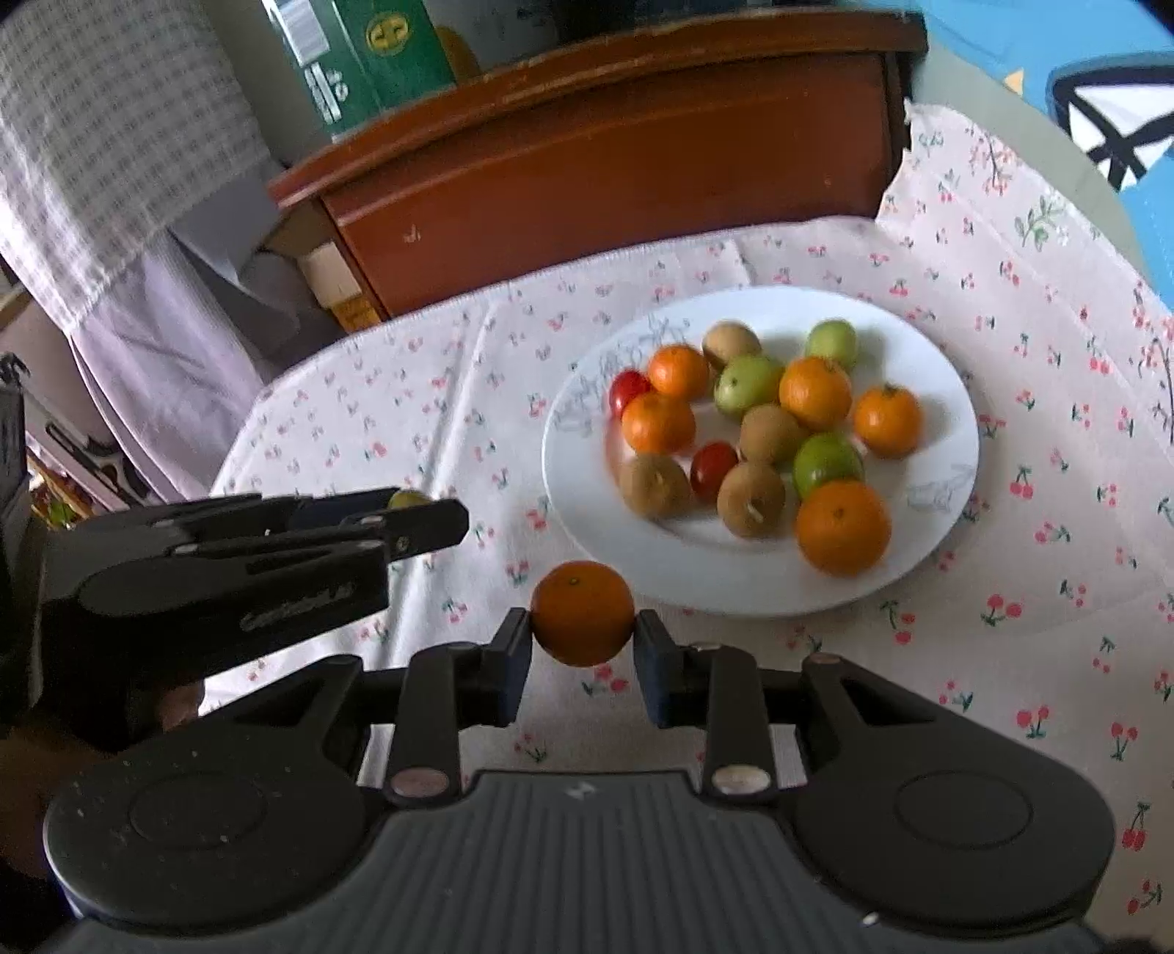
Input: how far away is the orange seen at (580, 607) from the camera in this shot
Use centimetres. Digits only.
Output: 12.7
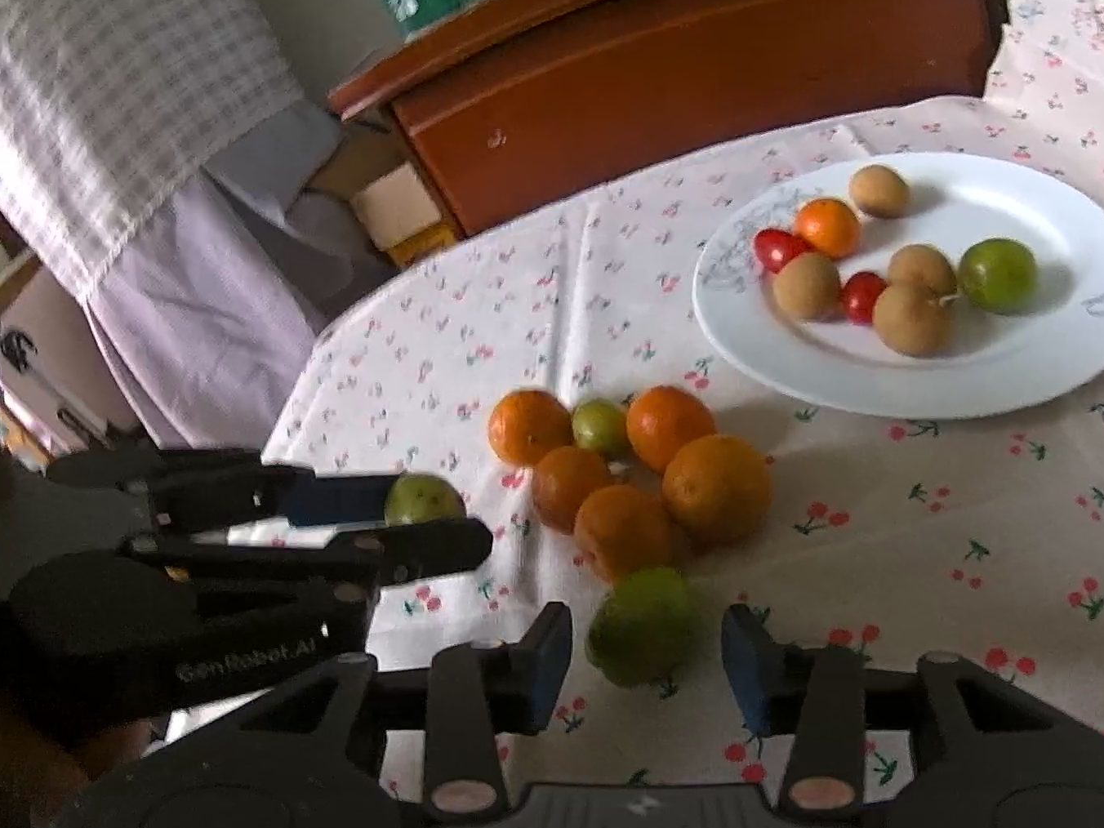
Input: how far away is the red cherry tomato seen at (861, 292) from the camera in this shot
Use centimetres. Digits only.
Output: 21.8
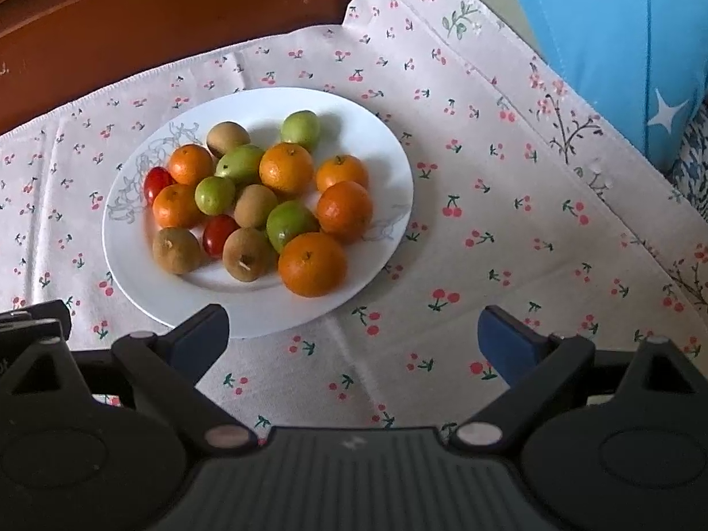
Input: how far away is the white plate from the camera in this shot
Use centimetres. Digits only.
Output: 21.9
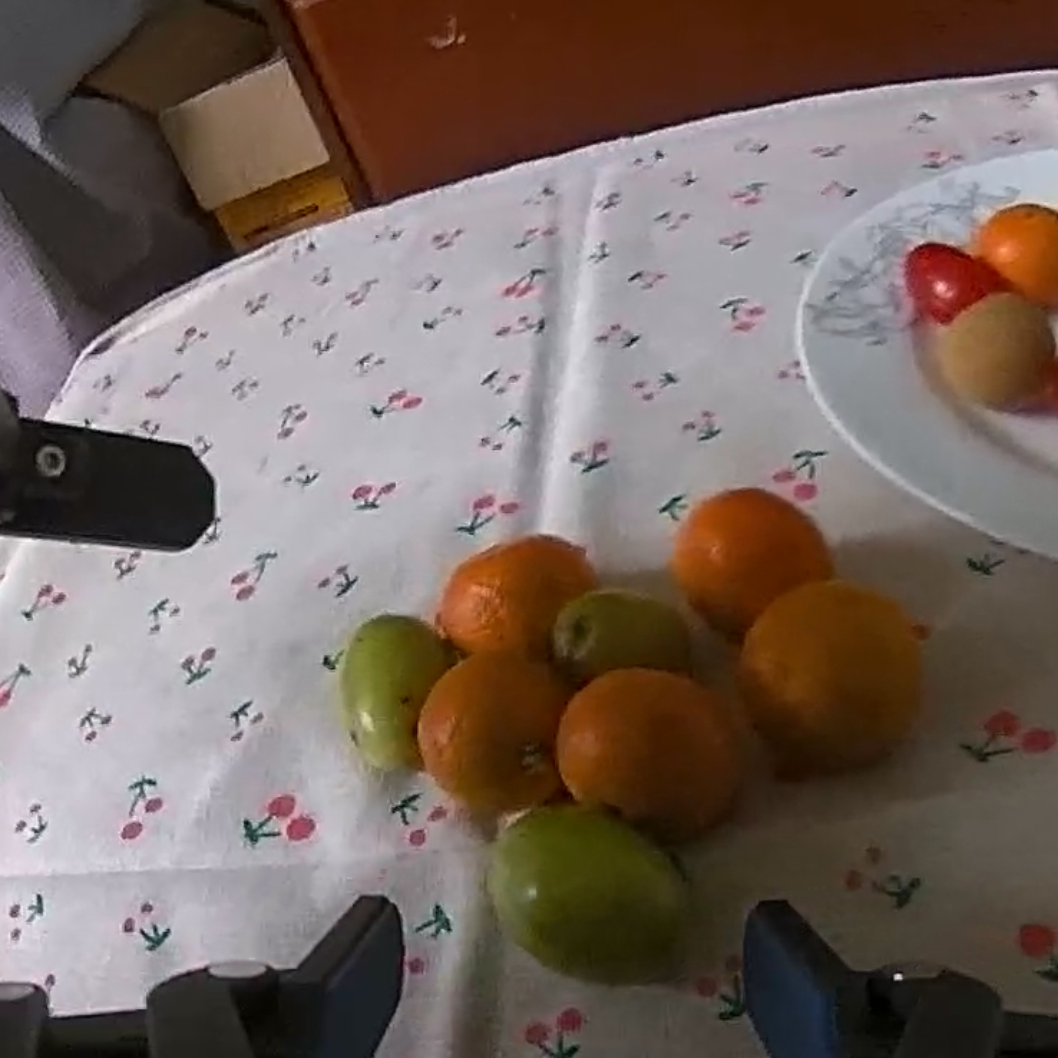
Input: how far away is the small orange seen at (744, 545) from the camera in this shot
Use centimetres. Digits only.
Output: 20.6
